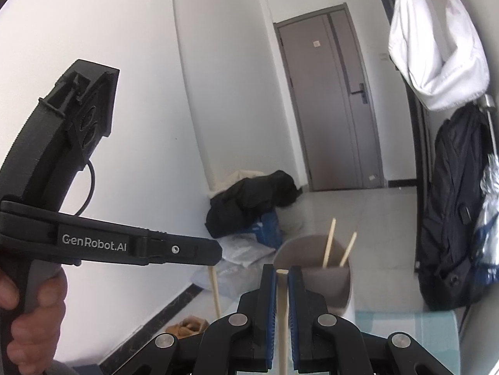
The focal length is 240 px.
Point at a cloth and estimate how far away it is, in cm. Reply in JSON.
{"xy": [236, 207], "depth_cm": 122.4}
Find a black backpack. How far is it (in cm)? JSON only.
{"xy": [447, 284], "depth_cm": 37.3}
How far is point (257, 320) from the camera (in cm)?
8.0
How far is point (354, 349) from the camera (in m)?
0.064
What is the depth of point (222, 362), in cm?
5.8
